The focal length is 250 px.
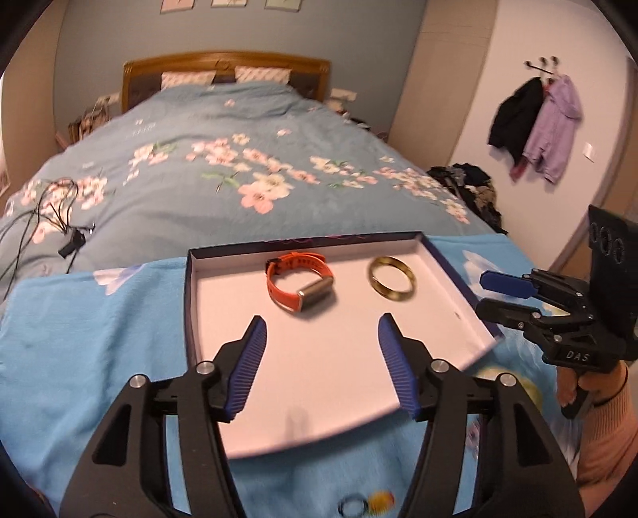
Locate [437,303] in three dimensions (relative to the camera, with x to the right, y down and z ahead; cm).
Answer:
(13.9, 5.6, 27.1)

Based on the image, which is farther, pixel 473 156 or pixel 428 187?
pixel 473 156

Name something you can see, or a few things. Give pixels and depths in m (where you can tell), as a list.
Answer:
- orange band watch (300,281)
- gold bangle (392,279)
- shallow box tray (223,338)
- floral duvet (247,167): 0.530 m
- light blue cloth (99,358)

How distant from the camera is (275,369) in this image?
0.18 m

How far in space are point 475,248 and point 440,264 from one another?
15.9 centimetres

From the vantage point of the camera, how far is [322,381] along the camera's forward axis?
0.18 m

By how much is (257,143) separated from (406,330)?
75.5 centimetres

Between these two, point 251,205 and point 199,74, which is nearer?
point 251,205

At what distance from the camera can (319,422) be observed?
0.15 m

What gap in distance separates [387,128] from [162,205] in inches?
102.26

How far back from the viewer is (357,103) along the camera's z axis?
2.07 metres

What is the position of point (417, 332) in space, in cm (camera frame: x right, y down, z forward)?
(9.9, 7.8, 23.3)

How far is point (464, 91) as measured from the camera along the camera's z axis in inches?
55.31

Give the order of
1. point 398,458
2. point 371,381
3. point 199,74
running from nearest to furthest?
1. point 398,458
2. point 371,381
3. point 199,74

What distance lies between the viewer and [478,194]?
1.37 metres

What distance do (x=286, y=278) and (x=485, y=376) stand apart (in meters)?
0.25

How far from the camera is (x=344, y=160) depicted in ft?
2.79

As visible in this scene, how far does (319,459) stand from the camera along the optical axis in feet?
0.43
